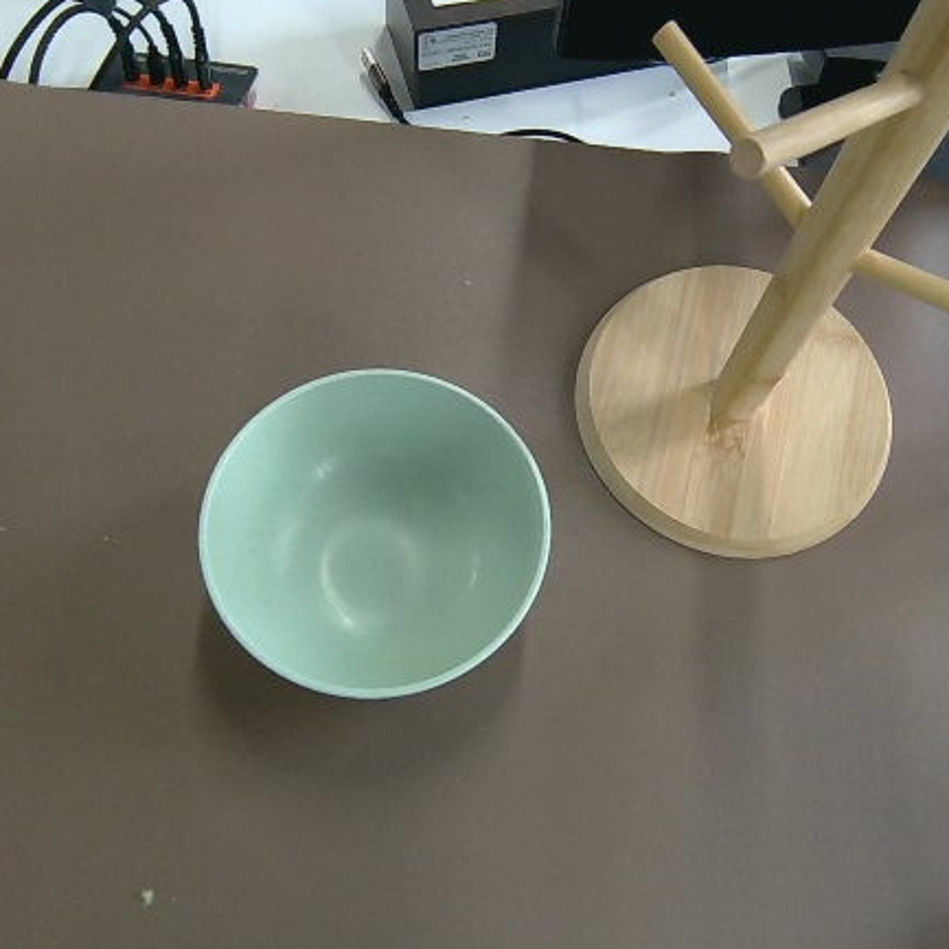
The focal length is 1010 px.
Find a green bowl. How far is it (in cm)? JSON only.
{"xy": [373, 538], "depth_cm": 43.4}
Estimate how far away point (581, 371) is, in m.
0.48
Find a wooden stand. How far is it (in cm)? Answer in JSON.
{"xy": [735, 419], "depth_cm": 46.5}
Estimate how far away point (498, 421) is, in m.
0.41
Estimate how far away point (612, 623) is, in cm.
43.9
